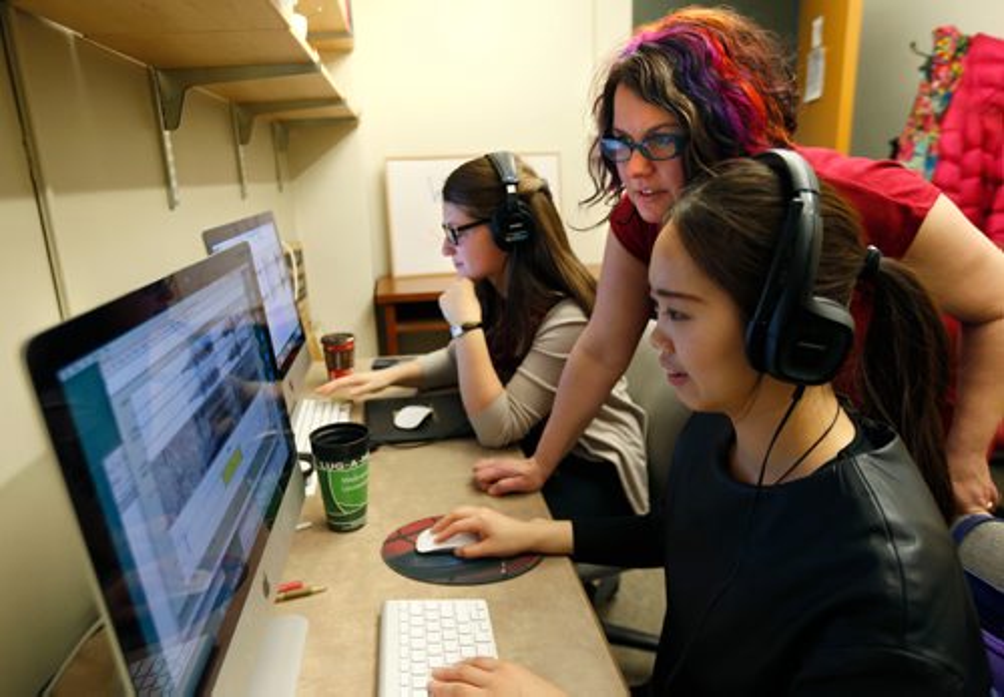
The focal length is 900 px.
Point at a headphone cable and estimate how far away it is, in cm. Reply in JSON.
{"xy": [747, 533], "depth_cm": 99.3}
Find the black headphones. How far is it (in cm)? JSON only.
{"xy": [790, 286], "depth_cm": 89.0}
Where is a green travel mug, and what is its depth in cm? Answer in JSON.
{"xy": [342, 473], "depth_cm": 118.6}
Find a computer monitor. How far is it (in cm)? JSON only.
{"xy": [270, 294], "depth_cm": 153.3}
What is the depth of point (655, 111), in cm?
122.9
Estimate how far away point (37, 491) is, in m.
1.047
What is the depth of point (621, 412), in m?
1.668
